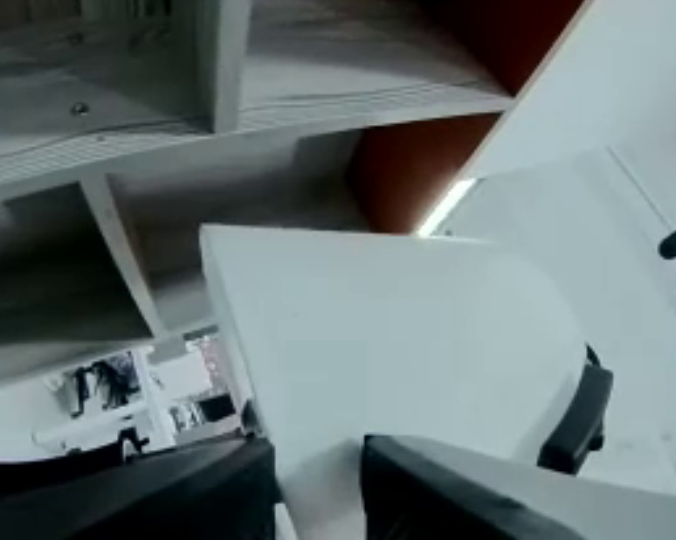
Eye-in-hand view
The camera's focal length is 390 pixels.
what depth is the spot at pixel (640,119) at
Reply in plain English.
From where the picture was taken, the spot at pixel (640,119) is about 888 mm away.
Which of the spot at pixel (171,114) and the spot at pixel (619,121) is at the greater distance from the camera? Reply in plain English.
As for the spot at pixel (171,114) and the spot at pixel (619,121), the farther away is the spot at pixel (619,121).
Between the spot at pixel (533,53) and the spot at pixel (35,352), which is nearer the lens? Reply in plain English.
Of the two, the spot at pixel (35,352) and the spot at pixel (533,53), the one nearest the camera is the spot at pixel (533,53).
Do you think the spot at pixel (85,363) or the spot at pixel (517,74) is closer to the camera? Reply in plain English.
Of the two, the spot at pixel (85,363) and the spot at pixel (517,74), the one nearest the camera is the spot at pixel (517,74).
Calculate the distance from the spot at pixel (85,363) to the spot at pixel (533,53). Reply in plain English.
The direct distance between the spot at pixel (85,363) and the spot at pixel (533,53) works out to 461 mm.
